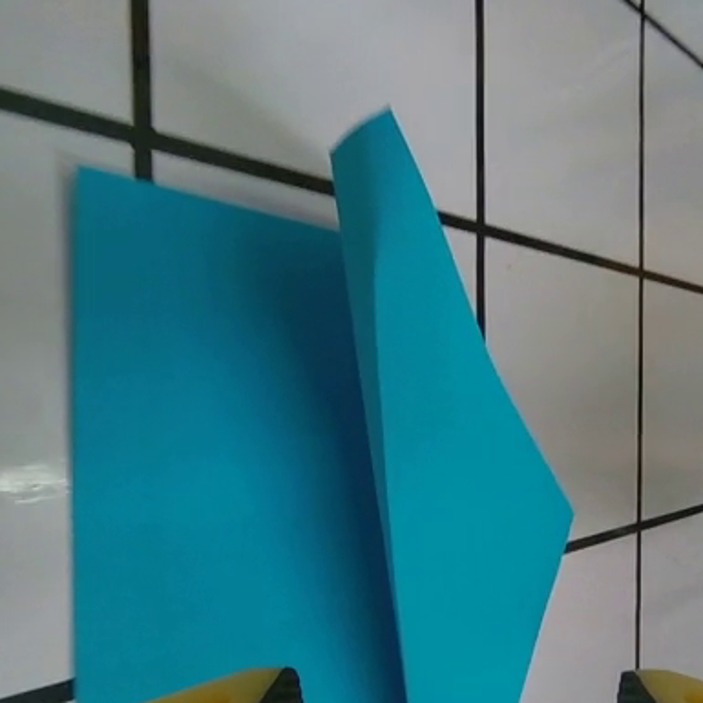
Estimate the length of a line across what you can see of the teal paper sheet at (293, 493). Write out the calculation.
Real size ≈ 9.9 cm
Endpoints: (73, 493), (561, 493)
Apparent size = 561 - 73 = 488 px
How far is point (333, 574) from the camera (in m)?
0.171
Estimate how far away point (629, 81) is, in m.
0.271
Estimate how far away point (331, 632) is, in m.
0.171
